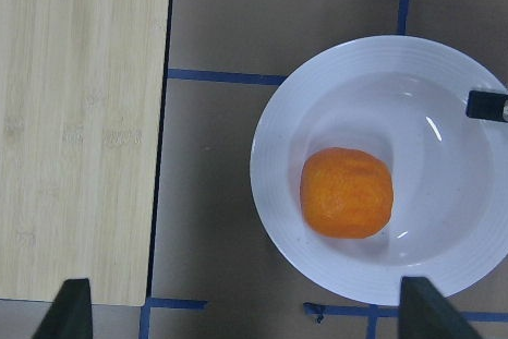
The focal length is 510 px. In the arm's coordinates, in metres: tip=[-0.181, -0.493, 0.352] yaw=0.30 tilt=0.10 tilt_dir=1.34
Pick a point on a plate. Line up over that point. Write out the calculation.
Plate: pixel (386, 96)
Going straight down, the gripper lands at: (198, 158)
Offset right in the picture ≈ 0.185 m
Offset up in the picture ≈ 0.059 m
Picture right, in the arm's axes = (cos(yaw), sin(yaw)) = (cos(0.30), sin(0.30)) = (0.955, 0.296)
Picture up, in the arm's axes = (-sin(yaw), cos(yaw)) = (-0.296, 0.955)
Move = offset right * picture right + offset up * picture up = 0.185 * (0.955, 0.296) + 0.059 * (-0.296, 0.955) = (0.159, 0.111) m
New position = tip + move = (-0.181, -0.493) + (0.159, 0.111) = (-0.022, -0.382) m
Length of the move = sqrt(0.159^2 + 0.111^2) = 0.194 m
Lined up to begin with (within 0.02 m)? 0.194 >= 0.02, so no
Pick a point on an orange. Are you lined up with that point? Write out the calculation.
Orange: pixel (345, 183)
Going straight down, the gripper lands at: (198, 158)
Offset right in the picture ≈ 0.135 m
Offset up in the picture ≈ -0.021 m
Picture right, in the arm's axes = (cos(yaw), sin(yaw)) = (cos(0.30), sin(0.30)) = (0.955, 0.296)
Picture up, in the arm's axes = (-sin(yaw), cos(yaw)) = (-0.296, 0.955)
Move = offset right * picture right + offset up * picture up = 0.135 * (0.955, 0.296) + (-0.021) * (-0.296, 0.955) = (0.135, 0.020) m
New position = tip + move = (-0.181, -0.493) + (0.135, 0.020) = (-0.046, -0.473) m
Length of the move = sqrt(0.135^2 + 0.020^2) = 0.136 m
Lined up (within 0.02 m)? 0.136 >= 0.02, so no
